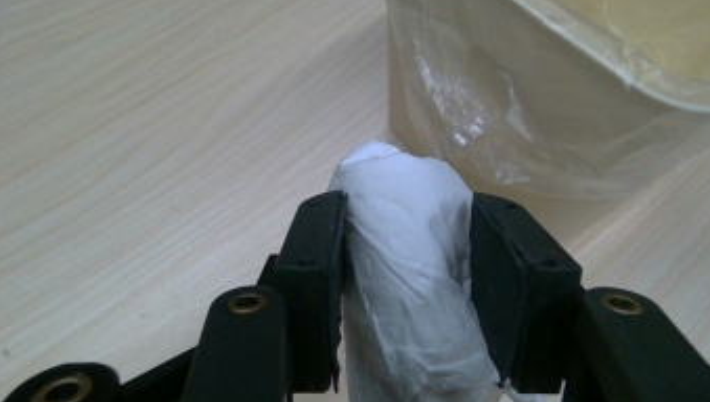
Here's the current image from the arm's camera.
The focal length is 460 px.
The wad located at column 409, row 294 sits nine centimetres from the camera.
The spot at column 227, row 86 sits thirty-two centimetres from the camera.
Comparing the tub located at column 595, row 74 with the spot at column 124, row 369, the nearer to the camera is the tub located at column 595, row 74.
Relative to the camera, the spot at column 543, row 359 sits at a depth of eight centimetres.
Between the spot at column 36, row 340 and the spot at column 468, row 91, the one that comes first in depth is the spot at column 468, row 91.
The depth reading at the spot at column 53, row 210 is twenty-eight centimetres.
